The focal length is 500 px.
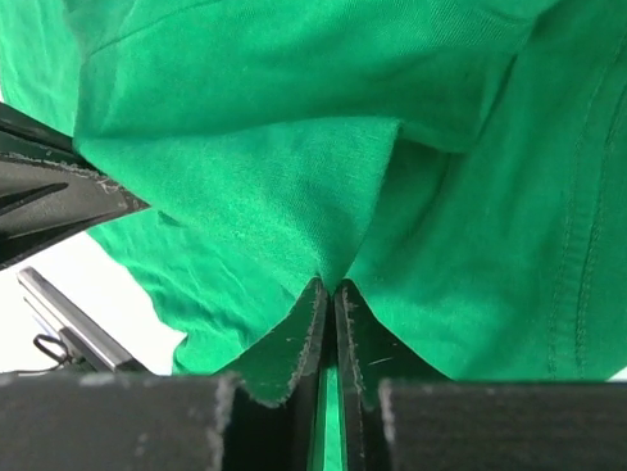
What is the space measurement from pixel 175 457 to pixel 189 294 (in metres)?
0.312

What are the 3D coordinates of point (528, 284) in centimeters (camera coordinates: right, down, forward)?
(7.2, 1.6, 16.4)

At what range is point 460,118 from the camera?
173 mm

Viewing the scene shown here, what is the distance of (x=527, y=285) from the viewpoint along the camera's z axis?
0.165m

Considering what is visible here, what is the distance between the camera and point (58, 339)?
61.2 cm

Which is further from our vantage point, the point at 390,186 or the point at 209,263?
the point at 209,263

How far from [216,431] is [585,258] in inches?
5.66

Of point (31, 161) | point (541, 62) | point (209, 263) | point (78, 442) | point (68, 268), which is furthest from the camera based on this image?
point (68, 268)

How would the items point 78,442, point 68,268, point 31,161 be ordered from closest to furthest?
point 78,442, point 31,161, point 68,268

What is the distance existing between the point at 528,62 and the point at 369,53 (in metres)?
0.058

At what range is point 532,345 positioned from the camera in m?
0.170

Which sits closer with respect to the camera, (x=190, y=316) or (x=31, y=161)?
(x=31, y=161)

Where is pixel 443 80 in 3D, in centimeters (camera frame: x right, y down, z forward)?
(4.5, -5.6, 17.3)

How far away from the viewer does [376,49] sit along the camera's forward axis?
7.17 inches

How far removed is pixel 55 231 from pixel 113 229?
173mm

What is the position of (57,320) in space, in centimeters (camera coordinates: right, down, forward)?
(-32.8, 10.6, 61.3)

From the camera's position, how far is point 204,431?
0.033m

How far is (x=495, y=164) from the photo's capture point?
0.559 feet

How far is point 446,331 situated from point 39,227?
0.189 meters

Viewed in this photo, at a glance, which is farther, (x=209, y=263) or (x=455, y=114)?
(x=209, y=263)

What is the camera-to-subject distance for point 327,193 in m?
0.174

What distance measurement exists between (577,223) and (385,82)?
0.086 metres

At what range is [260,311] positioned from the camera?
10.86 inches
